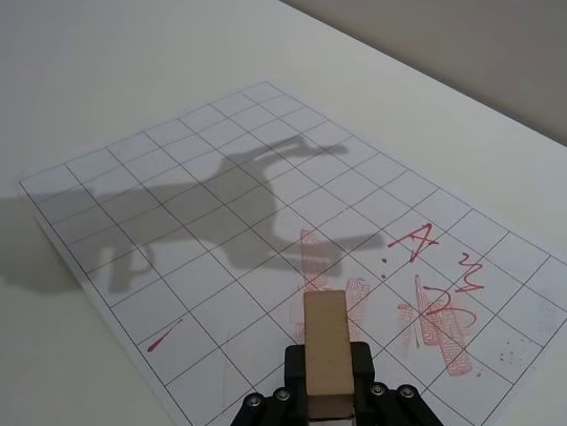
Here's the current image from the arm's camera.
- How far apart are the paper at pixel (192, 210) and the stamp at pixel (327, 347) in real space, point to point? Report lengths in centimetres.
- My estimate is 13.3cm.
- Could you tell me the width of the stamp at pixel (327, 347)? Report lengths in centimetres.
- Around 1.8cm across.
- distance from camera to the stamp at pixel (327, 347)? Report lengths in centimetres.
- The stamp at pixel (327, 347) sits about 16.3cm away.
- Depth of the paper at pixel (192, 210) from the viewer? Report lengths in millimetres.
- Roughly 249mm from the viewpoint.
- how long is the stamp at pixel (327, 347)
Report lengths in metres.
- It's about 0.052m long.
